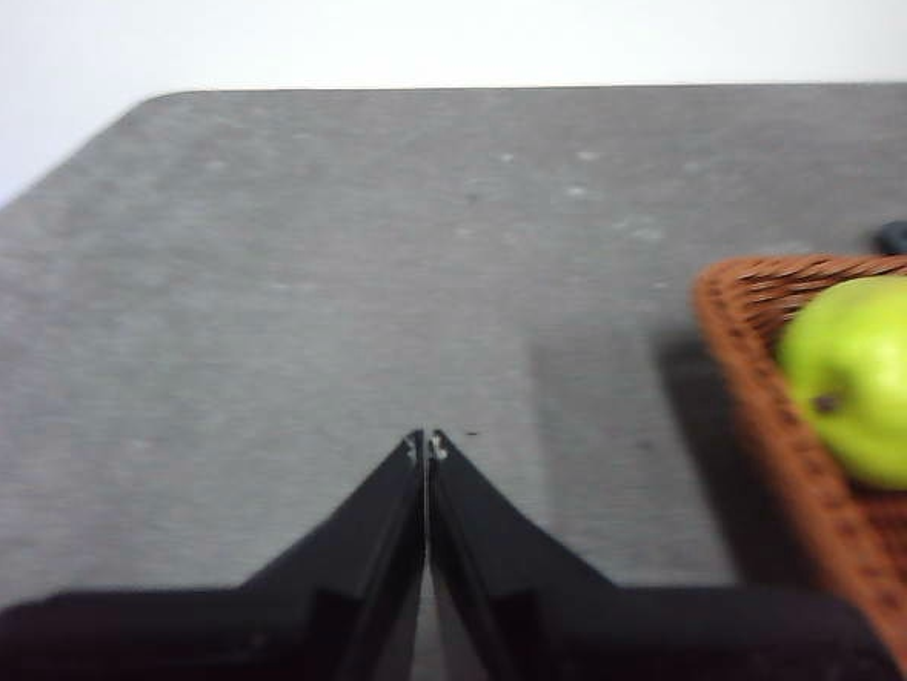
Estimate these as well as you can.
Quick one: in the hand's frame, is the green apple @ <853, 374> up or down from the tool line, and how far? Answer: down by 2.6cm
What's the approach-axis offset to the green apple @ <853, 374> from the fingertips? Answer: around 8.9cm
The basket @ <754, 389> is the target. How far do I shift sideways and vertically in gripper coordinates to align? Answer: right by 10.5cm / down by 3.1cm
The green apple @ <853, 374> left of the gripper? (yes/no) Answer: no
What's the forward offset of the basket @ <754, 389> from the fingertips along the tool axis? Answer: around 8.8cm
